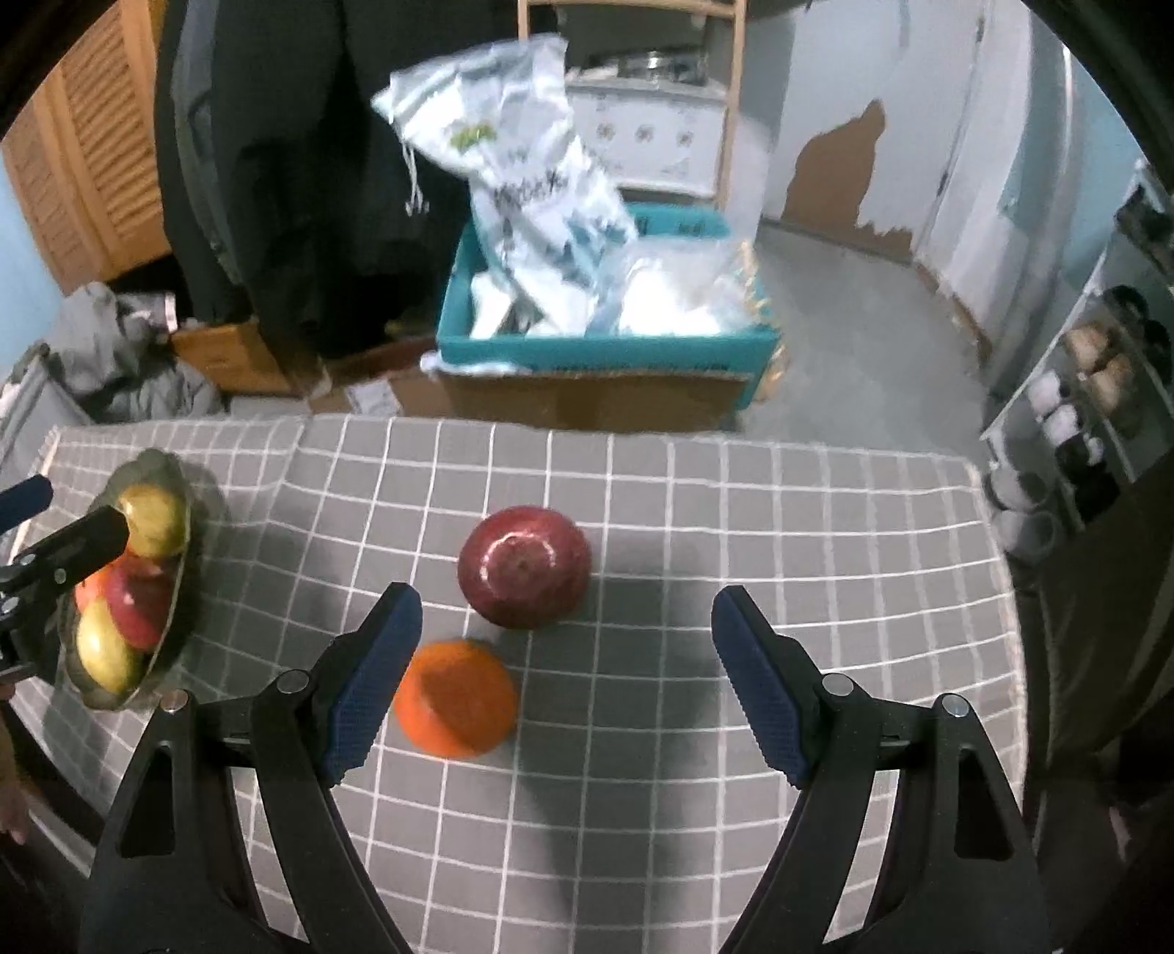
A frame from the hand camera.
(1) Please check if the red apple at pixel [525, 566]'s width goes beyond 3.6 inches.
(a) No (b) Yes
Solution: (a)
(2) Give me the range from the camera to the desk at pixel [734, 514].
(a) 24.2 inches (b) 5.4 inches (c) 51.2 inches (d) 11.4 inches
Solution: (d)
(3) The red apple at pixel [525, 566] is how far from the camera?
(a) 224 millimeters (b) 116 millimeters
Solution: (a)
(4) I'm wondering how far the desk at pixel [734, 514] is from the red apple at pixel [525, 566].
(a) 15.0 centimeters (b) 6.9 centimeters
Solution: (a)
